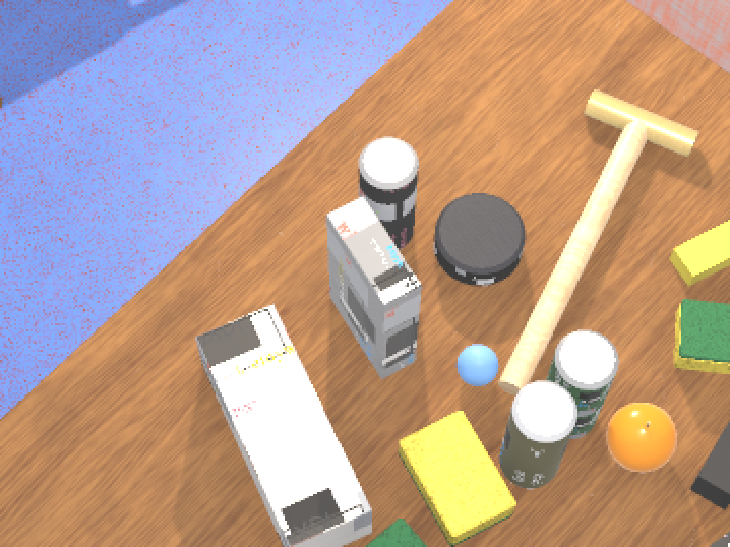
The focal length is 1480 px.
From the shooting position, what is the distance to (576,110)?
4.879 feet

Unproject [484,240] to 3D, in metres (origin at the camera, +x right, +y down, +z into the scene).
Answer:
(0.112, -0.031, 1.385)

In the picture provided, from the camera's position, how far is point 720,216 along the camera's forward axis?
56.55 inches

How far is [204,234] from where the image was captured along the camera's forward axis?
1.43 meters

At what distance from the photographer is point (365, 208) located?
1.25 metres

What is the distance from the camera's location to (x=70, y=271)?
2145 millimetres

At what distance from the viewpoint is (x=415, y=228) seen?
4.691 ft

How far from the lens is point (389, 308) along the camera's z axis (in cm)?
122.2

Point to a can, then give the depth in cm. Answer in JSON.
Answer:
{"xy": [478, 238], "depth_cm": 138.6}

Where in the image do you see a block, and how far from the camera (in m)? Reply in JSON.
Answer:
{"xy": [712, 251], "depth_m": 1.395}

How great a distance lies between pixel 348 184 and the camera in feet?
4.76
